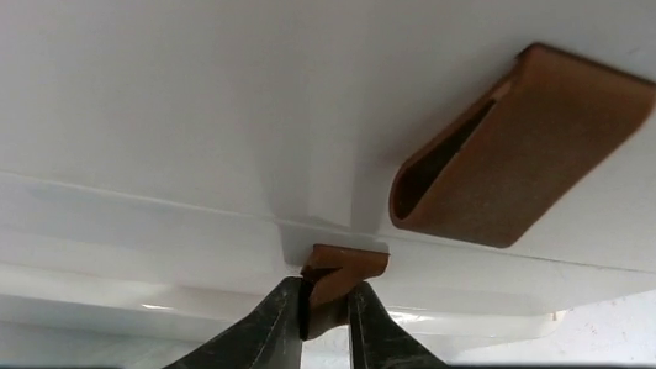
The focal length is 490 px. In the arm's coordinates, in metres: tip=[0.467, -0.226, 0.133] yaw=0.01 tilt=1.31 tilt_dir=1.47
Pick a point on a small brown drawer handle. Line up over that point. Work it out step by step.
Small brown drawer handle: pixel (344, 264)
Where the gripper would land: (325, 291)
Offset right in the image ≈ -0.003 m
Offset up in the image ≈ 0.000 m
Image right, in the arm's axes = (cos(yaw), sin(yaw)) = (cos(0.01), sin(0.01)) = (1.000, 0.010)
Image up, in the arm's axes = (-sin(yaw), cos(yaw)) = (-0.010, 1.000)
Move = offset right × image right + offset up × image up = -0.003 × (1.000, 0.010) + 0.000 × (-0.010, 1.000) = (-0.003, 0.000) m
New position = tip + move = (0.467, -0.226) + (-0.003, 0.000) = (0.464, -0.226) m
Length of the move = √((-0.003)² + 0.000²) = 0.003 m
Already lined up (within 0.02 m)? 0.003 < 0.02, so yes
